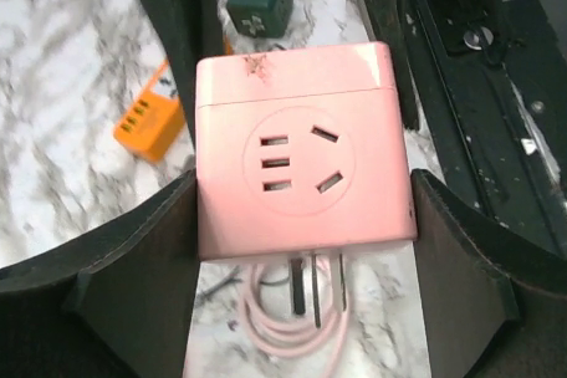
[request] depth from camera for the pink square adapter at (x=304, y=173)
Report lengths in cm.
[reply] about 13.3 cm
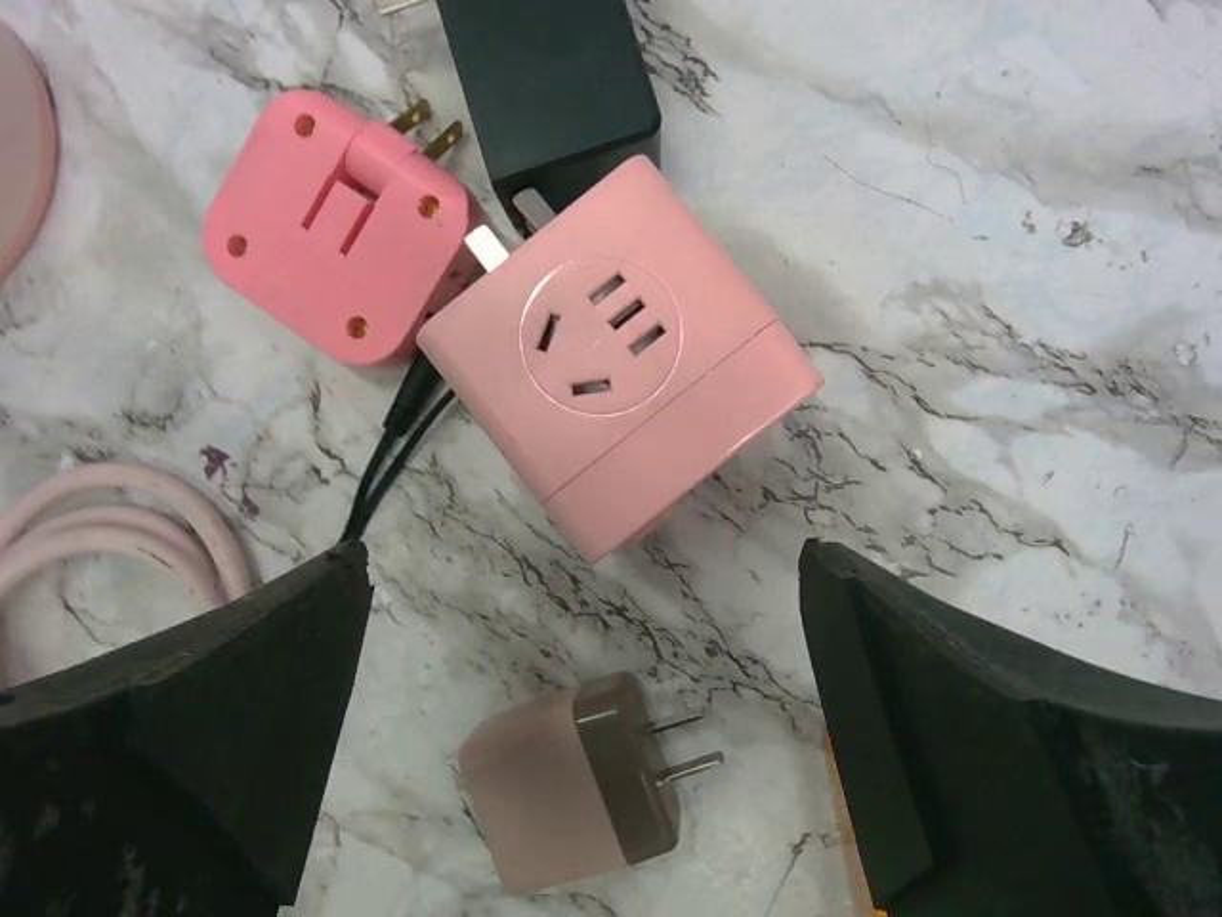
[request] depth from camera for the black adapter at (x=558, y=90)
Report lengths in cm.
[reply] about 17.6 cm
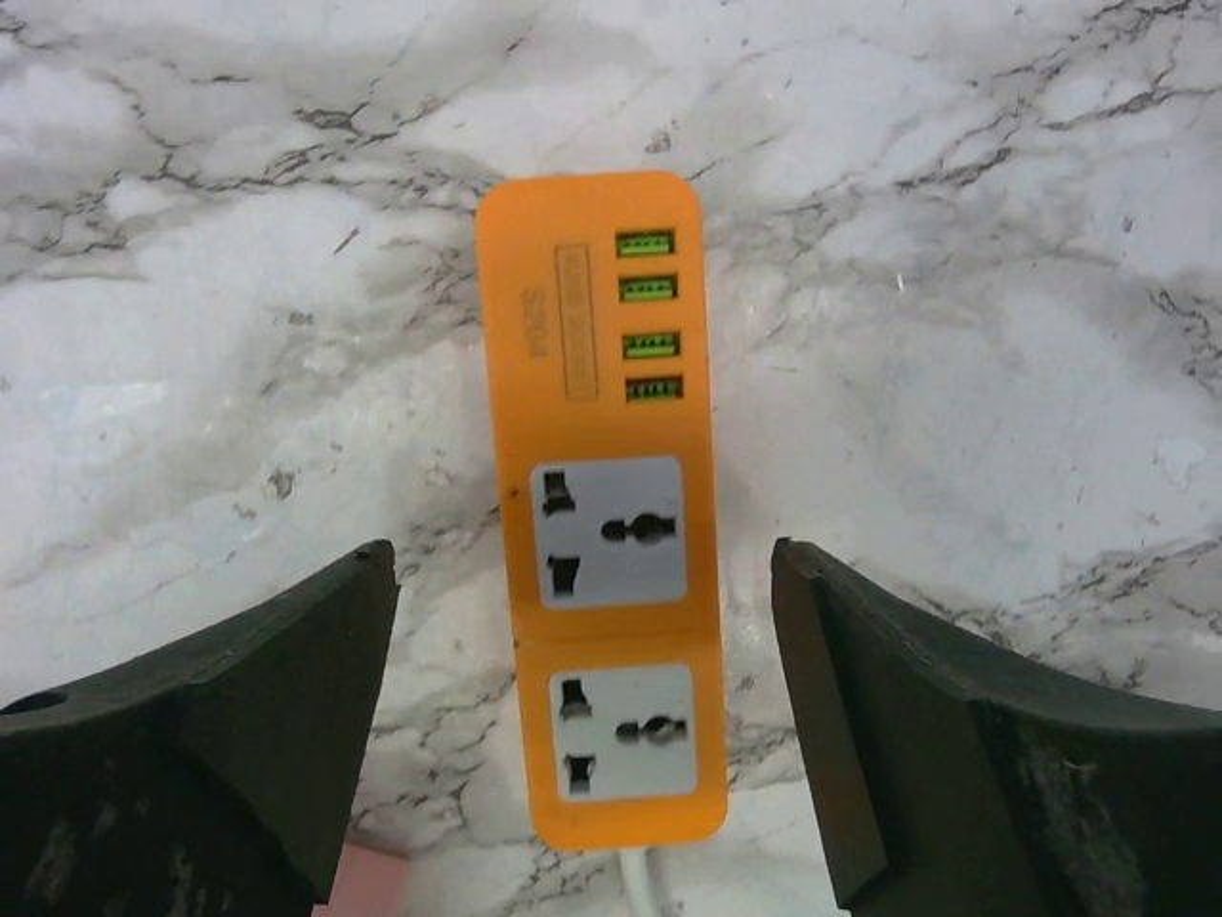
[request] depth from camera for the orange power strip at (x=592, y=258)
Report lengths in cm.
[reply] about 16.1 cm
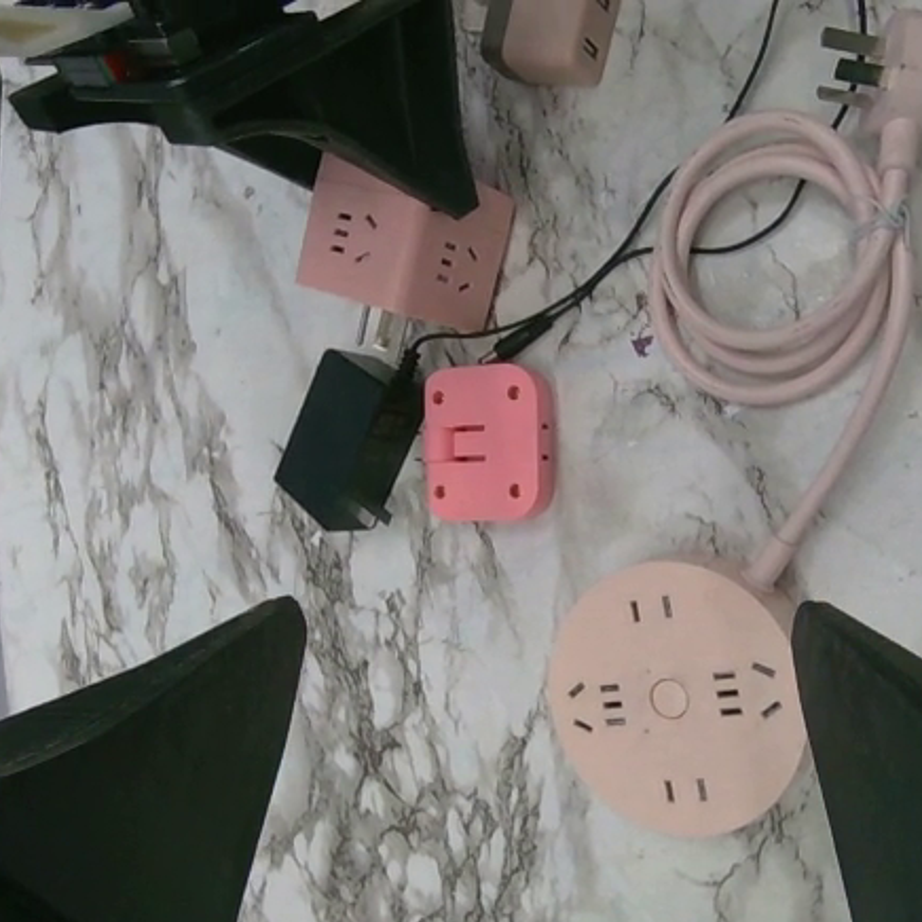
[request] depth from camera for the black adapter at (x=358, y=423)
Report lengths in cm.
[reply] about 36.0 cm
